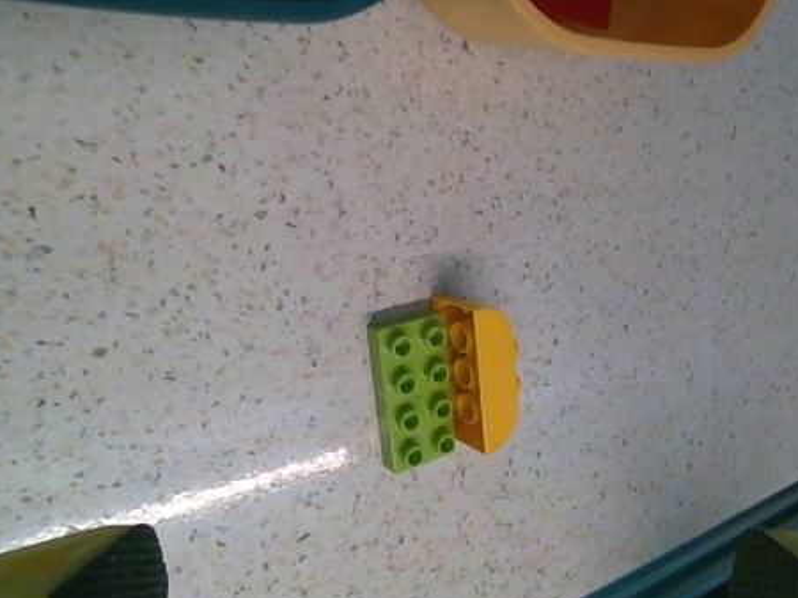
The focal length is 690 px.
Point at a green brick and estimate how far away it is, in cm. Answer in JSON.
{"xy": [408, 346], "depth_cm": 27.7}
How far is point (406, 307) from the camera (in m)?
0.288
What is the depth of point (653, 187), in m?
0.361
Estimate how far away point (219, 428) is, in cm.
25.1
